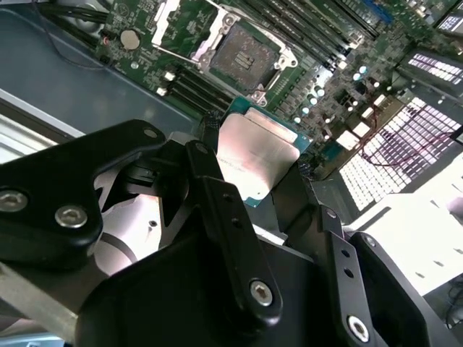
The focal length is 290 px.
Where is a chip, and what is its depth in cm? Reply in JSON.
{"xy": [243, 59], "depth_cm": 31.5}
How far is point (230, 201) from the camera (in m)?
0.09
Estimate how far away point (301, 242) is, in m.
0.11
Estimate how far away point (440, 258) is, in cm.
50.2
